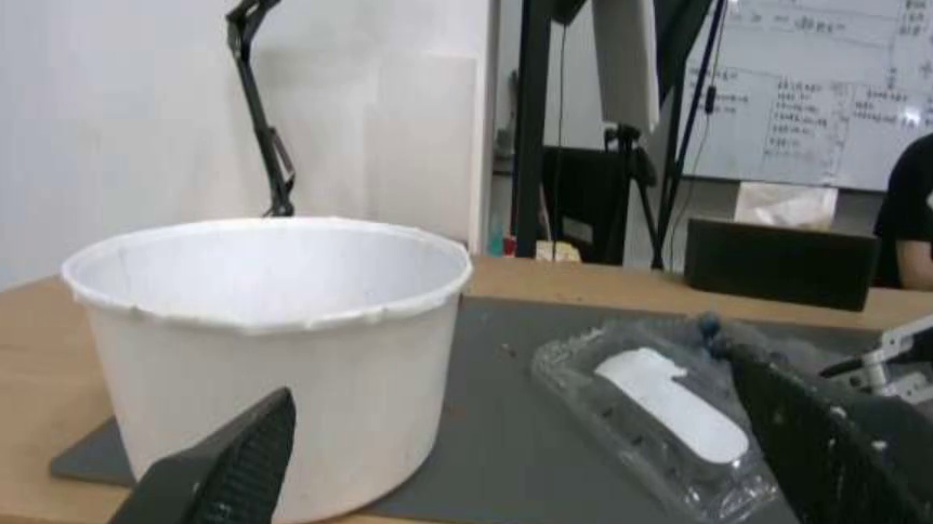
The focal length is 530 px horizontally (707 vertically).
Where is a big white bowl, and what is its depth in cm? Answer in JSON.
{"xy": [272, 348], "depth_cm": 22.6}
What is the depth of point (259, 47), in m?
0.84
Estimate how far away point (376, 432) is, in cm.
27.1
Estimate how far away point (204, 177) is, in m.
0.89
